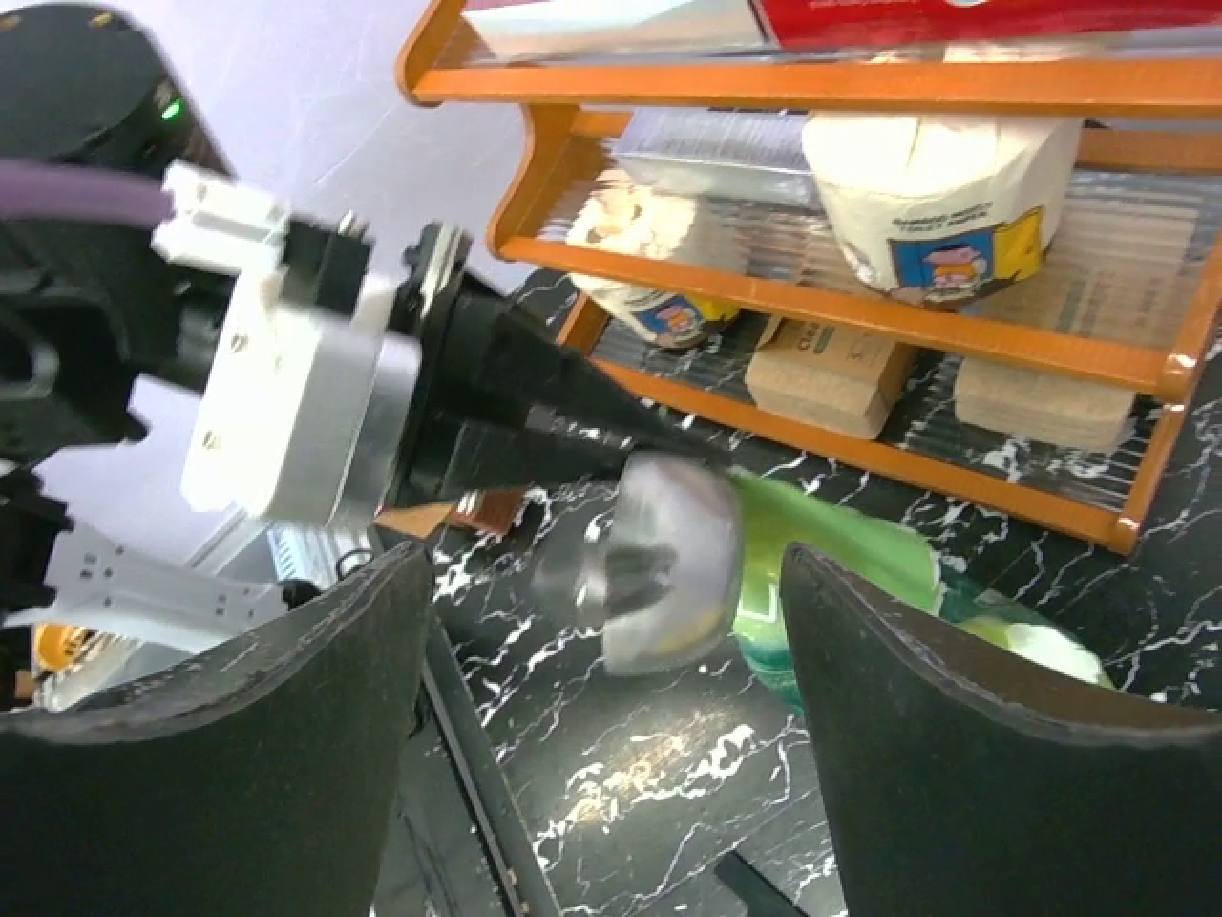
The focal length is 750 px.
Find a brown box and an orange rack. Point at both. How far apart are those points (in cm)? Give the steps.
Brown box: pixel (829, 377), depth ~ 53.0 cm
Orange rack: pixel (447, 65), depth ~ 51.2 cm
Difference across the image ~ 34.2 cm
Depth difference = 53.0 - 51.2 = 1.8 cm
Total distance = sqrt(difference across the image**2 + depth difference**2) = sqrt(34.2**2 + 1.8**2) = 34.2 cm
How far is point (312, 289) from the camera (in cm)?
13.9
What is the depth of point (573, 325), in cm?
71.7
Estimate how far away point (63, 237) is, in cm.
18.4
